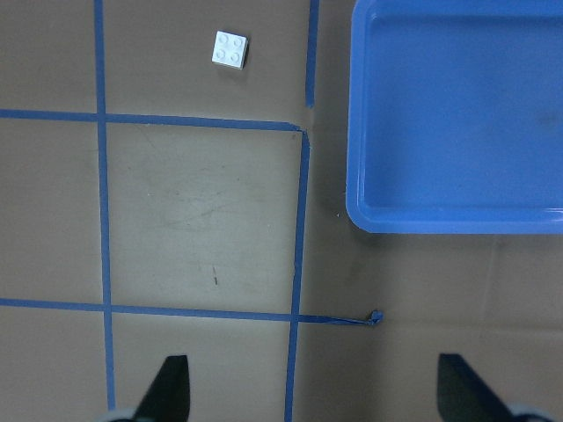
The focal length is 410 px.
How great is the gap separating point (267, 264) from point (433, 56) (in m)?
0.308

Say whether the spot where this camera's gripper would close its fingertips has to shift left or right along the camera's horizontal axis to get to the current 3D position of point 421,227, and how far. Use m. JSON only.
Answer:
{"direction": "right", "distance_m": 0.144}

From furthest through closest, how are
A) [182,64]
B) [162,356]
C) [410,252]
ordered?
[162,356] → [410,252] → [182,64]

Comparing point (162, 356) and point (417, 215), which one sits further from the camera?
point (162, 356)

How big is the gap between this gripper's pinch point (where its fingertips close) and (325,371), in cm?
40.8

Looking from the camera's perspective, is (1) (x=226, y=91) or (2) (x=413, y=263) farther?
(2) (x=413, y=263)

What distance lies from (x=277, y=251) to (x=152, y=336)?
0.201m

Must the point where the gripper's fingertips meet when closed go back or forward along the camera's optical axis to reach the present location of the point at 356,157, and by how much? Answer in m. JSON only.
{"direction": "forward", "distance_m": 0.287}

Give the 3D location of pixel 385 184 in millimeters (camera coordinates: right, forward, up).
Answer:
(119, 484, 31)

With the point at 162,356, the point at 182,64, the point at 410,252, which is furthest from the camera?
the point at 162,356

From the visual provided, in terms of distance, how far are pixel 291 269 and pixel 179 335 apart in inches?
6.74

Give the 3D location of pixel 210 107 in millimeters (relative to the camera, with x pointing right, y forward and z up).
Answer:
(-87, 472, 119)

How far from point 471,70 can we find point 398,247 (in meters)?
0.219

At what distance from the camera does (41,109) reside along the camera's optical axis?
47.5 centimetres

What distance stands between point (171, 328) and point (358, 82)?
0.379 metres

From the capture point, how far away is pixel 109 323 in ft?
1.729

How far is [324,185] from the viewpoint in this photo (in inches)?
19.17

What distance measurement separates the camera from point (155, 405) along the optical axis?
112mm

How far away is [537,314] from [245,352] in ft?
1.236

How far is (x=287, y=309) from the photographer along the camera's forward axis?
0.519 m

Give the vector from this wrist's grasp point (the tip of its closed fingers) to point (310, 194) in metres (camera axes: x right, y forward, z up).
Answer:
(0.018, 0.329, 0.077)

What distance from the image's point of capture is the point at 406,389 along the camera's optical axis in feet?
1.770

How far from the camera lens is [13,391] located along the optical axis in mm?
549

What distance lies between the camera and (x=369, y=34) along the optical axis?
45.0 cm

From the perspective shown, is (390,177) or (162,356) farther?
(162,356)

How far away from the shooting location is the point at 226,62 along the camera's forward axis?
45.4 cm

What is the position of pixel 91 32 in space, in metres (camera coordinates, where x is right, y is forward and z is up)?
(-0.219, 0.457, 0.200)
